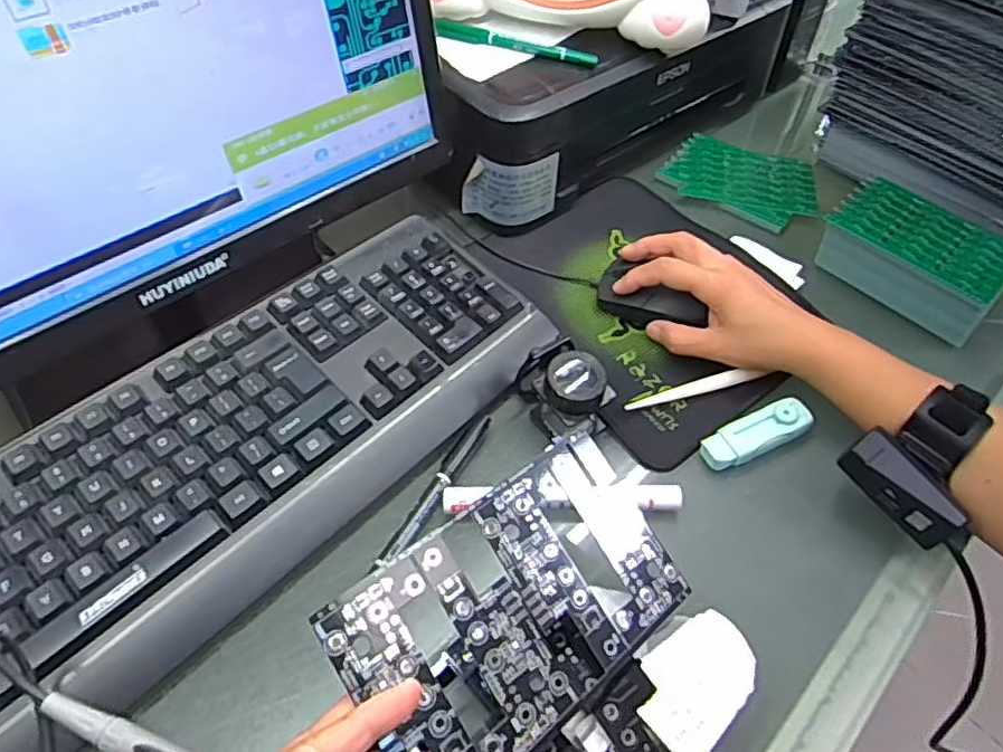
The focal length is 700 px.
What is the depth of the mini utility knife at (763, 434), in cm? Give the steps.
Edges: (702, 461), (810, 410)
True size across the view: about 7.9 cm
Apparent size = sqrt((810 - 702)^2 + (461 - 410)^2) = 119 px
Depth = focal length * true size / apparent size = 700 * 7.9 / 119 = 46.5 cm
